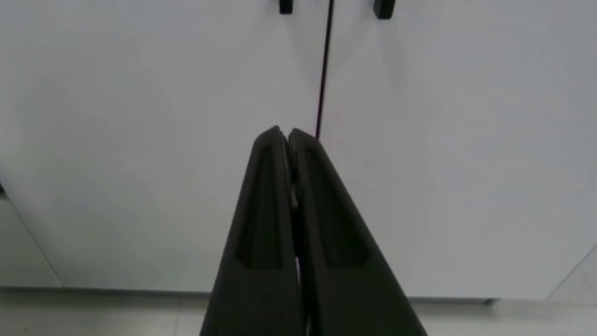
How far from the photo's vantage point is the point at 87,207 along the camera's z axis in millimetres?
491

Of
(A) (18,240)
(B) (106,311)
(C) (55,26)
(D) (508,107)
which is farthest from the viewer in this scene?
(B) (106,311)

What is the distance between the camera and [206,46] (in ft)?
1.138

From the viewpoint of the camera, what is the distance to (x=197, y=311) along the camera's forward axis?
0.705 metres

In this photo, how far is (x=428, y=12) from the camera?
1.092 feet

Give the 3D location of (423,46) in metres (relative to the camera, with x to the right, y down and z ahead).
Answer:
(0.103, -0.100, 0.354)

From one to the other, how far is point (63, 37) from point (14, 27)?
4.1cm

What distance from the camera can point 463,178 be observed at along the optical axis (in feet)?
1.525

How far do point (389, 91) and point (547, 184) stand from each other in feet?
0.740

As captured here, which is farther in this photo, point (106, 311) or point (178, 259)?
point (106, 311)

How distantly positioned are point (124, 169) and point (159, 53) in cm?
15.6

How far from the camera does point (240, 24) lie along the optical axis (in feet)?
1.099

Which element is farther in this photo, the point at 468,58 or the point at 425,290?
the point at 425,290

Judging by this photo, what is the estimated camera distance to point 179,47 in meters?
0.347

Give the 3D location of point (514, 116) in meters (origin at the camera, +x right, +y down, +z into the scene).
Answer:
(0.201, -0.048, 0.410)

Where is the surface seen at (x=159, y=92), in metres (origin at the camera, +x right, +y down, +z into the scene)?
(-0.130, -0.070, 0.379)

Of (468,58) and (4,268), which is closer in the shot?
(468,58)

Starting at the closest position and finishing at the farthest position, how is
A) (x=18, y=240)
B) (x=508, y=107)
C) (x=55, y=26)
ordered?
1. (x=55, y=26)
2. (x=508, y=107)
3. (x=18, y=240)

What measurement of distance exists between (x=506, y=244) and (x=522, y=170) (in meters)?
0.135

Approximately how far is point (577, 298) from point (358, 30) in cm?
68.3

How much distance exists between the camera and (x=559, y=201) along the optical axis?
499 millimetres

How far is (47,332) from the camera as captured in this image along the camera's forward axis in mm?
667

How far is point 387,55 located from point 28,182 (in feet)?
1.371
